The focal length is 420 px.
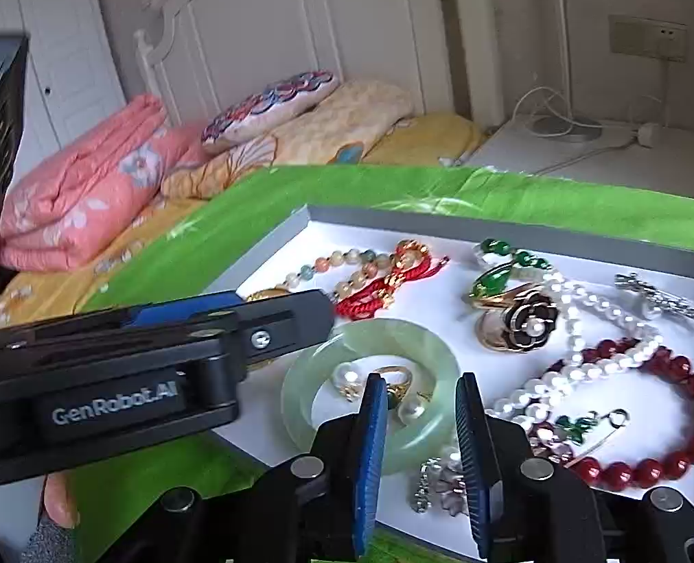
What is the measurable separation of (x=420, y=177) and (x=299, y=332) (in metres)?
0.263

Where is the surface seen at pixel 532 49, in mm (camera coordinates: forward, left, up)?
(784, -396, 533)

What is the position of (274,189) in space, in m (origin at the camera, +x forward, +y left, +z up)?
(0.429, 0.076, 0.094)

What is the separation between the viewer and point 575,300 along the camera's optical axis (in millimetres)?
195

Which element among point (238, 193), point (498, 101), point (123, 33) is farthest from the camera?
point (123, 33)

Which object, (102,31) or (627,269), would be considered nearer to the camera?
(627,269)

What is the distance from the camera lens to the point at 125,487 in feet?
0.592

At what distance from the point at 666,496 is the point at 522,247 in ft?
0.608

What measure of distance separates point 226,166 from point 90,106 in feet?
5.049

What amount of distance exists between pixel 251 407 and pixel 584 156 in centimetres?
69.3

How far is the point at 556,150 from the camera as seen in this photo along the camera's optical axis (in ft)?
2.233

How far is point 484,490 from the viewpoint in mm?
64

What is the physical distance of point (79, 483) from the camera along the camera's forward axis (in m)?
0.188

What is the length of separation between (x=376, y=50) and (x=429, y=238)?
3.030 feet

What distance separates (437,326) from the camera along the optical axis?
213 millimetres

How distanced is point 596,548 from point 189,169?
114.1 centimetres

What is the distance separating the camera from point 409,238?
261mm

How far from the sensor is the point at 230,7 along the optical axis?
1142 millimetres

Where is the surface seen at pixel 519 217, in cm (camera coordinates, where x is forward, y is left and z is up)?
(27.7, -12.0, 4.5)

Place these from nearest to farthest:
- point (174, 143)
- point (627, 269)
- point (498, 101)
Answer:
point (627, 269)
point (498, 101)
point (174, 143)

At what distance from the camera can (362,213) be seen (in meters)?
0.279

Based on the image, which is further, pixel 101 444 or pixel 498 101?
pixel 498 101

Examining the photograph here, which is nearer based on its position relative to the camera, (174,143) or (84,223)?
(84,223)
